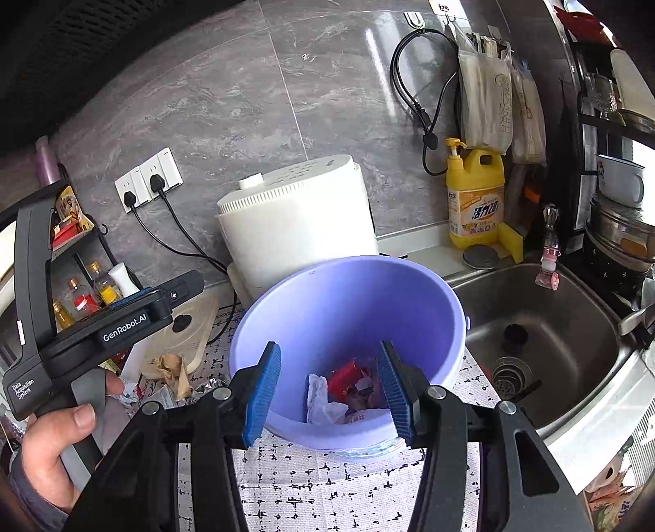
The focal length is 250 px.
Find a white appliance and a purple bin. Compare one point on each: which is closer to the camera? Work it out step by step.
White appliance: pixel (297, 217), depth ≈ 26.8 cm
Purple bin: pixel (333, 313), depth ≈ 29.7 cm
Comparison: 26.8 < 29.7
Closer: white appliance
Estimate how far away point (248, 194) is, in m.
0.272
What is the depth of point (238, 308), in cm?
55.5
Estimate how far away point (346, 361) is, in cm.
32.9
